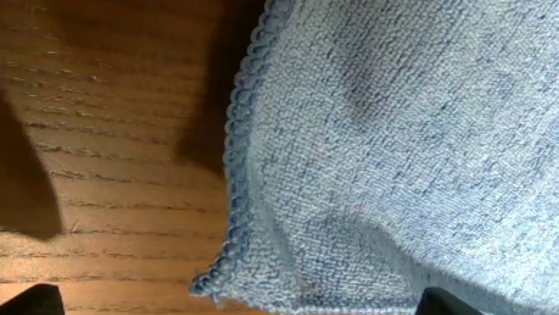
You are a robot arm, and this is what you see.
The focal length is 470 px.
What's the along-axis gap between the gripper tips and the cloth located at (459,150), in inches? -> Approximately 2.3 inches.
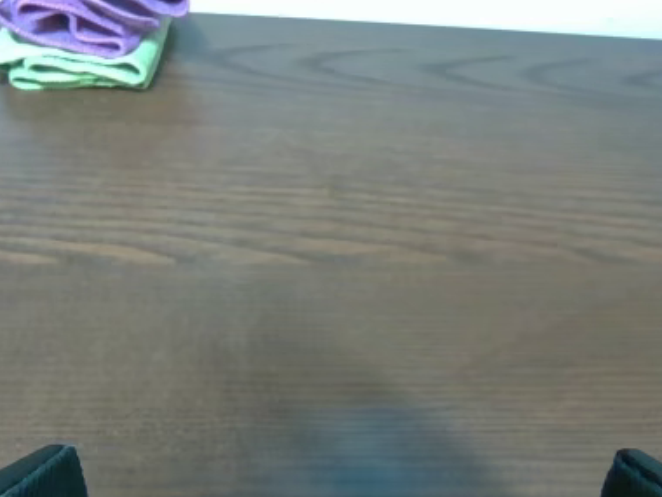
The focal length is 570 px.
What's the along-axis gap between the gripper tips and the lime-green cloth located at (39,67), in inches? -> Approximately 14.6 inches.
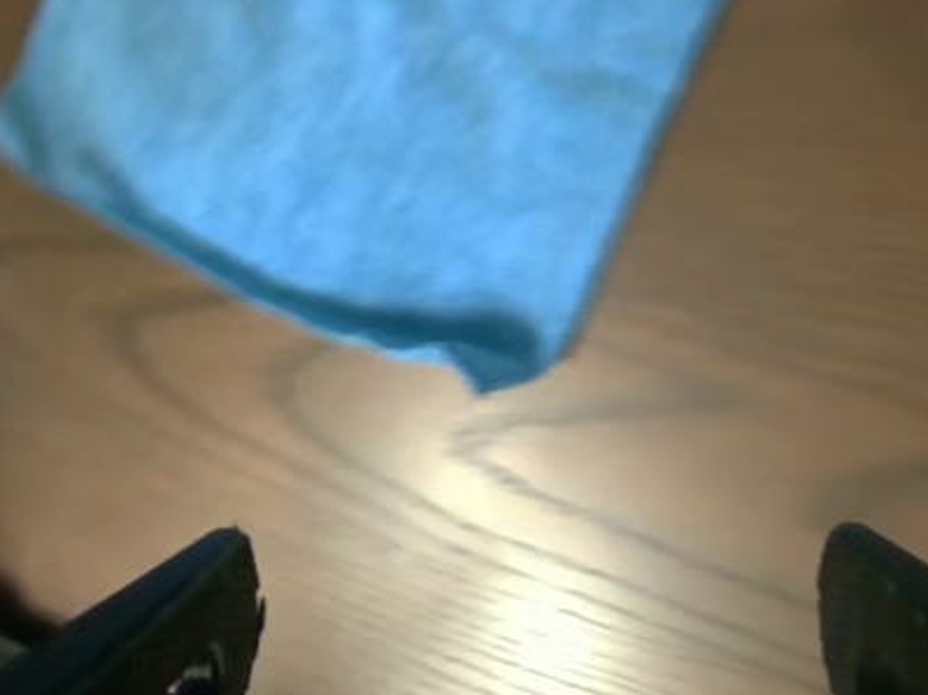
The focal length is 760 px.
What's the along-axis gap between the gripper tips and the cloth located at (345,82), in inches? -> Approximately 10.0 inches.
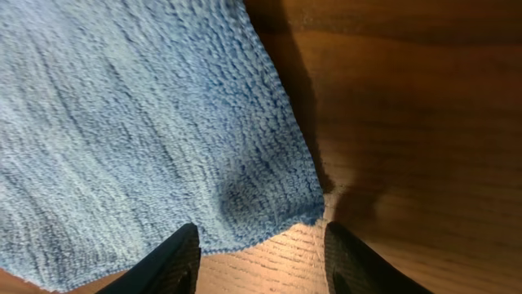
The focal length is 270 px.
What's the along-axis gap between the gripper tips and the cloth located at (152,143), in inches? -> Approximately 1.3 inches.
